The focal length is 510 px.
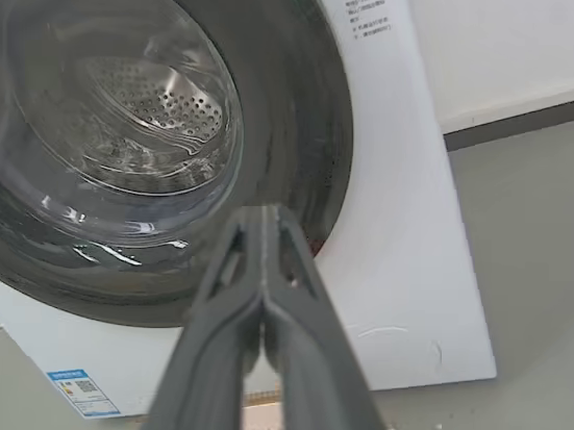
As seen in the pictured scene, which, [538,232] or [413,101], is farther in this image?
[538,232]

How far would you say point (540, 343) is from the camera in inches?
26.92

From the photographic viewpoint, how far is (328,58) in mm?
382

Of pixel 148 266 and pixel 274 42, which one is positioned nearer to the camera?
pixel 274 42

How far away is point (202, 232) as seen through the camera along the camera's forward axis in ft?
1.80

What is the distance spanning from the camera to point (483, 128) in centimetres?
105.9

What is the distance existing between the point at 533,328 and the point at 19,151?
2.221ft

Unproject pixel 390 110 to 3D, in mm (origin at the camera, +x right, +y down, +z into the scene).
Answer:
(87, -90, 443)

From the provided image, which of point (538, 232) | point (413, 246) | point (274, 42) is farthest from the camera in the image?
point (538, 232)

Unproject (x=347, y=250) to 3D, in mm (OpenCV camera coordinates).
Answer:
(61, 36, 538)

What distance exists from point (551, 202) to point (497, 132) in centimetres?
23.5

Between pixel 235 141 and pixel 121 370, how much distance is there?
39.7 centimetres

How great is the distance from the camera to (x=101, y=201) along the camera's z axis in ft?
1.96

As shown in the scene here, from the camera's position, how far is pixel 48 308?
2.121ft

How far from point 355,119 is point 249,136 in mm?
94

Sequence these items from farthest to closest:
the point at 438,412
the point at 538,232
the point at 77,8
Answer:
the point at 538,232
the point at 438,412
the point at 77,8

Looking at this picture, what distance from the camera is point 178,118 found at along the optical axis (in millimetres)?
528

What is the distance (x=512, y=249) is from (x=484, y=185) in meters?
0.18

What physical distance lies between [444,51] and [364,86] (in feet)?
2.07

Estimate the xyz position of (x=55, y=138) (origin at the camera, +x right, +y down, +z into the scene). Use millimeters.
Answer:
(-259, -85, 557)

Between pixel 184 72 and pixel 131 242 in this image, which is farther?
pixel 131 242

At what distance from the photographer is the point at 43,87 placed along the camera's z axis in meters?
0.51

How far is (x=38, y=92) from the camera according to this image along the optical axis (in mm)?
518
